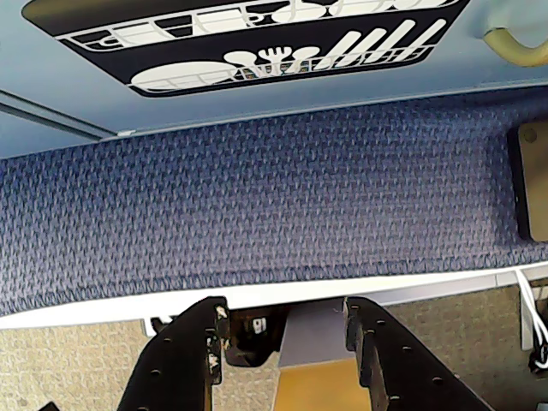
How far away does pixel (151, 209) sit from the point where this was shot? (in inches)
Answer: Looks like 11.6 inches.
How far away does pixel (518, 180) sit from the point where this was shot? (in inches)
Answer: Looks like 10.9 inches.
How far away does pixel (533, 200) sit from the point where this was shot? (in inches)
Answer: Looks like 10.6 inches.
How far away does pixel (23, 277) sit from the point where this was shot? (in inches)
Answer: Looks like 11.8 inches.
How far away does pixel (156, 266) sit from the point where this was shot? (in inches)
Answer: Looks like 11.7 inches.
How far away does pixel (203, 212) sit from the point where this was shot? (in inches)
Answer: Looks like 11.6 inches.
